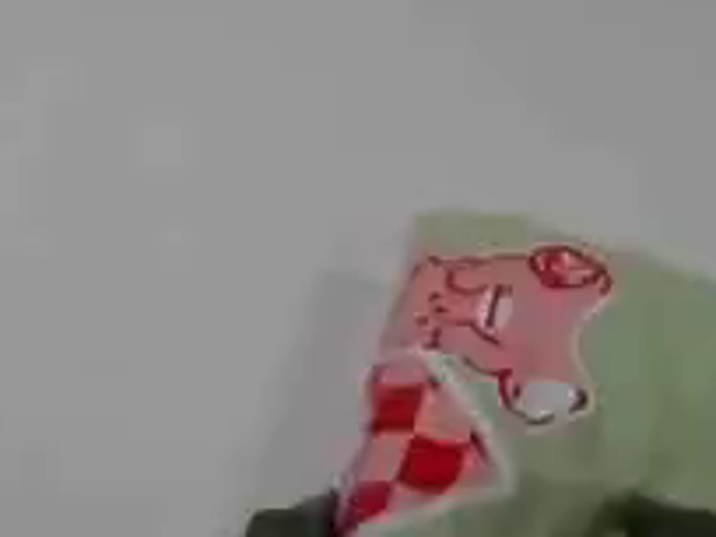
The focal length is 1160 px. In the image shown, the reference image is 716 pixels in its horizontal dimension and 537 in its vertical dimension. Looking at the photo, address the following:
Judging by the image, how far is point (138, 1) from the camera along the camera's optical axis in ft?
1.294

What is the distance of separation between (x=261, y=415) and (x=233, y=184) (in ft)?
0.279

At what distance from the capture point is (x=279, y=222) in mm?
312

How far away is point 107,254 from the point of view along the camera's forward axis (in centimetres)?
29.3

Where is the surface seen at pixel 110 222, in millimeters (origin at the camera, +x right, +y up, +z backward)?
(-63, 12, -303)

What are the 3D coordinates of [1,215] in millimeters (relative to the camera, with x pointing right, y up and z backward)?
(-90, 13, -300)

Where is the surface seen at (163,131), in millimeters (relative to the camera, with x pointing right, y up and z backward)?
(-55, 39, -337)

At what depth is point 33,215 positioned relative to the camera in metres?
0.302

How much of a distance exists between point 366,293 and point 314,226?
0.094 ft

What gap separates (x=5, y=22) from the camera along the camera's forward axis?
37.3 centimetres

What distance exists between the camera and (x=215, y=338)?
275mm

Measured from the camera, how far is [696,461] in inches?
9.99

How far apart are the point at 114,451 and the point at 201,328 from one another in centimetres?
4.2

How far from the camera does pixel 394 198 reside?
327mm

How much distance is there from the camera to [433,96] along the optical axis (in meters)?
0.371
